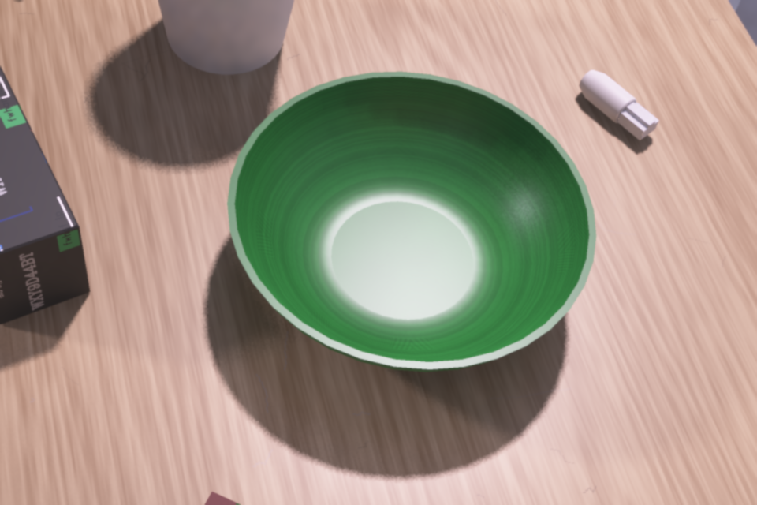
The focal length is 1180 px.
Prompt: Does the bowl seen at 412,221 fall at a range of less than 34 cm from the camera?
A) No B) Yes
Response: A) No

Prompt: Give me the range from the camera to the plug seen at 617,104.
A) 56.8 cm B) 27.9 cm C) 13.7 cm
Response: A) 56.8 cm

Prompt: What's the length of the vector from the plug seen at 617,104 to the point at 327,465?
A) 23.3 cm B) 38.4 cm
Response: A) 23.3 cm

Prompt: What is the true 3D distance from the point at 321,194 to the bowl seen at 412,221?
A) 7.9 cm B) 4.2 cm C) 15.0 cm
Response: B) 4.2 cm

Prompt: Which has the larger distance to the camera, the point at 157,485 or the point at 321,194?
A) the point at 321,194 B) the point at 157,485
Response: A) the point at 321,194

